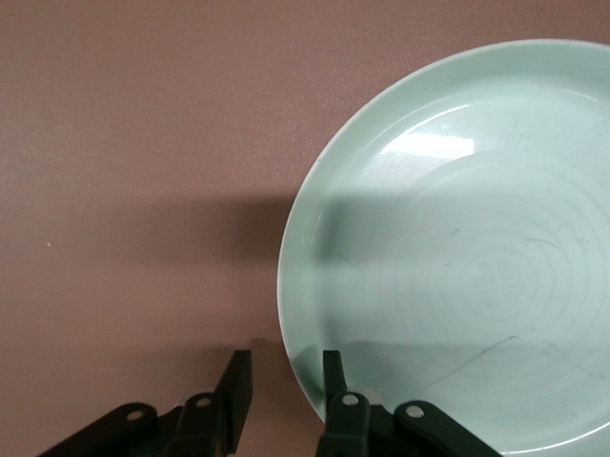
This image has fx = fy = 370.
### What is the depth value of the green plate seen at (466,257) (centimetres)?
Estimated at 16.1 cm.

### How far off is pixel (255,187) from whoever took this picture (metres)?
Roughly 0.158 m from the viewpoint.

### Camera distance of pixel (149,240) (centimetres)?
Close to 16.6 cm.

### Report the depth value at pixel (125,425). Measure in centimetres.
It's roughly 10.4 cm from the lens.

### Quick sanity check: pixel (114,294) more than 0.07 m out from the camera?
Yes.

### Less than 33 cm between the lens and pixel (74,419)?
Yes.

